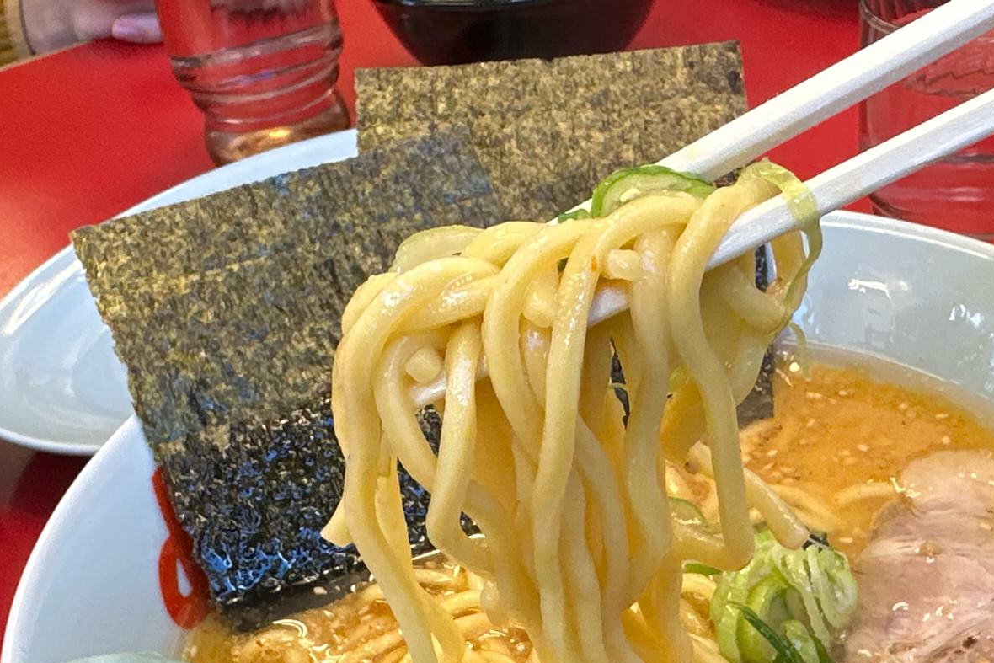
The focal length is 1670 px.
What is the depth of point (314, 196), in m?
0.37
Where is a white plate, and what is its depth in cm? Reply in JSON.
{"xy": [67, 335], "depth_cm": 43.7}
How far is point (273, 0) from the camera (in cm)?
49.9
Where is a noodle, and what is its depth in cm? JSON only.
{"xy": [561, 490], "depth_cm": 26.7}
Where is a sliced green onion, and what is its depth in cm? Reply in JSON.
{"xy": [800, 216], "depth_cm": 25.2}
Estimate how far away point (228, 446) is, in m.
0.34
